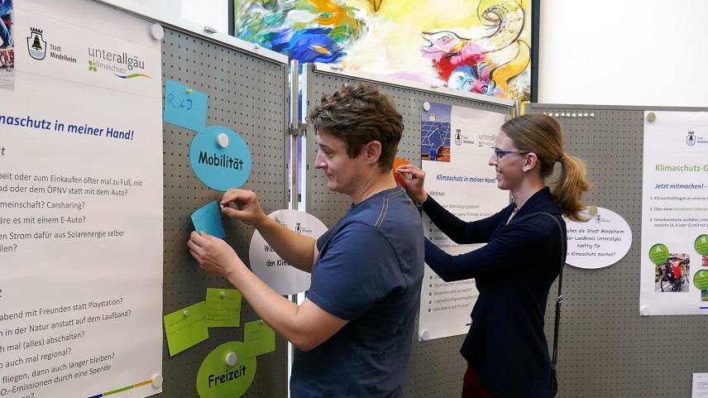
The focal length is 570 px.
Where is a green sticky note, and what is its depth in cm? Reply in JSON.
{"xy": [226, 374], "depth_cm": 157.5}
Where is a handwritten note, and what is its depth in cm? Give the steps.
Location: (186, 328)
Edge pixels: (168, 349), (203, 303)
Size in the image = sqrt((203 - 168)^2 + (349 - 303)^2) = 58 px
Physical size ≈ 15.0 cm
Depth = focal length * physical size / size in the image = 570 * 15.0 / 58 = 147.4 cm
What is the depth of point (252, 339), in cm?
165.4
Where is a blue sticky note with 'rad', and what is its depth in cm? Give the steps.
Location: (184, 107)
Edge pixels: (165, 82), (203, 127)
Size in the image = sqrt((203 - 165)^2 + (127 - 82)^2) = 59 px
Physical size ≈ 15.1 cm
Depth = focal length * physical size / size in the image = 570 * 15.1 / 59 = 145.9 cm
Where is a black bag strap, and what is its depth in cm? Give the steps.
Location: (560, 290)
Edge pixels: (552, 213), (555, 367)
Size in the image = sqrt((555 - 552)^2 + (367 - 213)^2) = 154 px
Physical size ≈ 50.9 cm
Depth = focal length * physical size / size in the image = 570 * 50.9 / 154 = 188.4 cm
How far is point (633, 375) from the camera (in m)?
2.426
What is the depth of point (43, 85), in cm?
118.1
